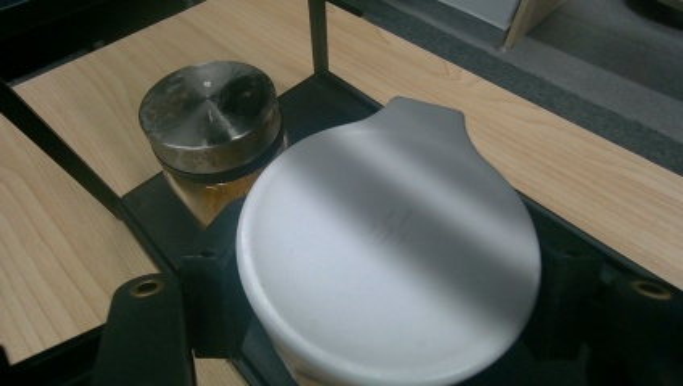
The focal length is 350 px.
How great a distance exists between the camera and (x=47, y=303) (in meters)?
0.225

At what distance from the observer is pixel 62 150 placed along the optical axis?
8.12 inches

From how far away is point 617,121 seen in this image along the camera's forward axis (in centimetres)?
117.2

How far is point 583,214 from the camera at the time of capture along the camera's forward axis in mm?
258

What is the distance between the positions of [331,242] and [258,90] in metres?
0.117

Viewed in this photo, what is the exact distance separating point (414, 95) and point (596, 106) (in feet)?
4.018

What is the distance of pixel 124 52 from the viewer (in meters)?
0.377

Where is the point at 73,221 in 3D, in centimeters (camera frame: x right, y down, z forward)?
(-19.9, 2.0, 25.9)

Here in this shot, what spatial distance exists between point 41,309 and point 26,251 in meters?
0.051

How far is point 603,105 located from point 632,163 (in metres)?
1.189

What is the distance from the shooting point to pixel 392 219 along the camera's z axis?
7.8cm

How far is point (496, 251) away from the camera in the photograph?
74mm

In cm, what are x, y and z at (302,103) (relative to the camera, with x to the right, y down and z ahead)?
(-3.4, -8.2, 31.5)

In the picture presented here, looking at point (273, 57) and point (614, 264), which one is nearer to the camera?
point (614, 264)

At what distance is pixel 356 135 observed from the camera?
0.302ft

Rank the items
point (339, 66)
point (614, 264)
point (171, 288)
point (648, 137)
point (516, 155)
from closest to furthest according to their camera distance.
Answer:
point (171, 288), point (614, 264), point (516, 155), point (339, 66), point (648, 137)

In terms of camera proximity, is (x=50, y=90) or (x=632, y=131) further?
(x=632, y=131)
